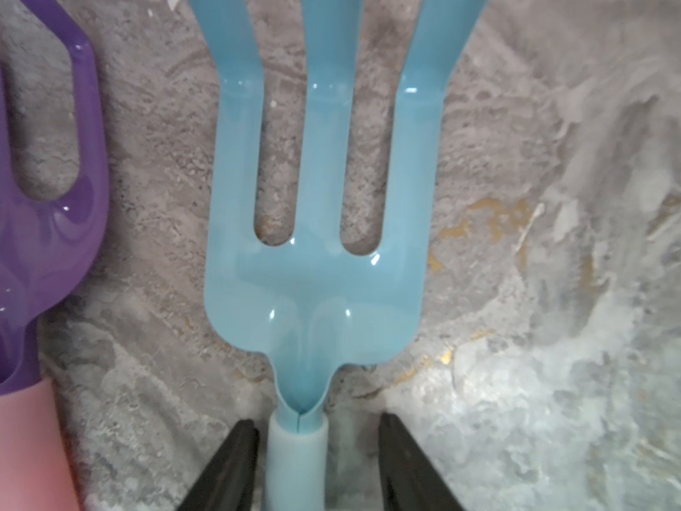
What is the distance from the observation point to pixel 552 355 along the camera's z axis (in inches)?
3.73

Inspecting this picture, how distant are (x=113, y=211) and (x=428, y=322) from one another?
0.343 feet

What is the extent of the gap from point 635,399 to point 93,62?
18.9 cm

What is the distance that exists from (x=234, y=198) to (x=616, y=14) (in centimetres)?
11.5

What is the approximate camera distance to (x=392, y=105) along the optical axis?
0.285ft

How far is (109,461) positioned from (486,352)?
0.13 meters

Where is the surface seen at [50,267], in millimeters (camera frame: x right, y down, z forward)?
(-87, 3, 80)

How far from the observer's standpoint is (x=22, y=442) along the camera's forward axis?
7.9 centimetres

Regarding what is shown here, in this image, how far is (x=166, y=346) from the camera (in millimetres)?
91

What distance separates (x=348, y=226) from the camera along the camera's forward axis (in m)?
0.09

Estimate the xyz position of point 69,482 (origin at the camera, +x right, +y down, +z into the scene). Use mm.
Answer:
(-91, 71, 89)

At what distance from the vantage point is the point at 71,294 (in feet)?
0.29

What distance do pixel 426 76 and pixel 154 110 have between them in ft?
0.26

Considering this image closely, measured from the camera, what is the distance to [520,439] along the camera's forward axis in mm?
96

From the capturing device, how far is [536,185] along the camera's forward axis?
91 mm

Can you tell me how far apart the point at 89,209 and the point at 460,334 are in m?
0.12

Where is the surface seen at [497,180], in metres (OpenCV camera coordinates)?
(0.045, -0.020, 0.090)

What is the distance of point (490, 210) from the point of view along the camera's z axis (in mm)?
91
